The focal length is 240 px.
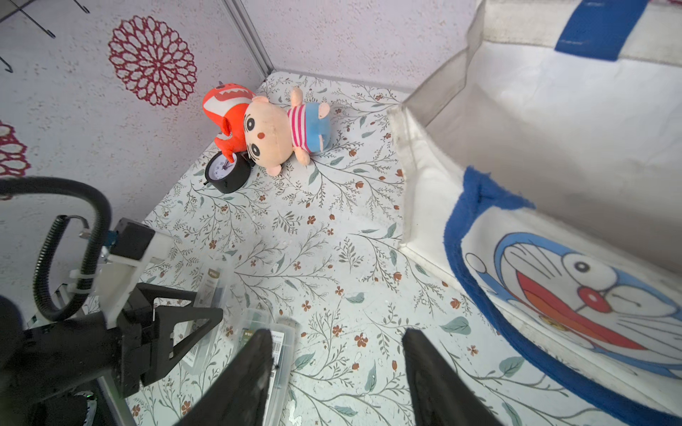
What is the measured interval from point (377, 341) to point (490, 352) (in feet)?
0.429

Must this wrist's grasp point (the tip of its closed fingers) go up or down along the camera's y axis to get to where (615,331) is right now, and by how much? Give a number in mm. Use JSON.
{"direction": "down", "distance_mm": 26}

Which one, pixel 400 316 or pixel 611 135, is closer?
pixel 611 135

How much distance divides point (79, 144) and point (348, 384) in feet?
2.214

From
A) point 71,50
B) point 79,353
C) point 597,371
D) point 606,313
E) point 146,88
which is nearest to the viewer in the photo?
point 606,313

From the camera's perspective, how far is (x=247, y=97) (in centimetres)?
55.1

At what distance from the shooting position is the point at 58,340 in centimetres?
20.0

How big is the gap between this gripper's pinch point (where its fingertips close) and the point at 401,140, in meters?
0.135

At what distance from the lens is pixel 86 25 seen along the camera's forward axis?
0.449 m

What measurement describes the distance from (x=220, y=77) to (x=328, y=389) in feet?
2.439

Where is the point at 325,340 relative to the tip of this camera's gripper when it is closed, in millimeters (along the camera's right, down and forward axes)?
(-18, 122, 239)

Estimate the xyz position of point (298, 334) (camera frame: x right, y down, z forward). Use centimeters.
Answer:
(-5.8, 17.2, 34.9)

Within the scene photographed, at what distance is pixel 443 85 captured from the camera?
17.7 cm

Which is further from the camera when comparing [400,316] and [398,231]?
[398,231]

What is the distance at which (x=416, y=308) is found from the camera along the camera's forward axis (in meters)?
0.319

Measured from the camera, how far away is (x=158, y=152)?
2.015 ft

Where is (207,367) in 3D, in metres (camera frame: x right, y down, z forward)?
(-0.198, 0.227, 0.362)

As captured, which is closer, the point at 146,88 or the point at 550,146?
the point at 550,146

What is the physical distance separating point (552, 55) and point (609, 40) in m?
0.031

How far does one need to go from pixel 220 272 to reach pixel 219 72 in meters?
0.530

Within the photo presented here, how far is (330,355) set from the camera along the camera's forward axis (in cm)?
32.4

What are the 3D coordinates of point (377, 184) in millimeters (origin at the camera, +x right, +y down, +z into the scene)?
(70, -41, 424)

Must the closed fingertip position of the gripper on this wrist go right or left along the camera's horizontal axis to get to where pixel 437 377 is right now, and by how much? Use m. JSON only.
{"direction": "right", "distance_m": 0.027}

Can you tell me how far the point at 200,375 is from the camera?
0.362 metres

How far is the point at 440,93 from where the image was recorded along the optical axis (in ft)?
0.587

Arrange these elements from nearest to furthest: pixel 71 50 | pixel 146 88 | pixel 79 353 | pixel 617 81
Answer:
pixel 617 81 → pixel 79 353 → pixel 71 50 → pixel 146 88

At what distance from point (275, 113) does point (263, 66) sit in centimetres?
40.6
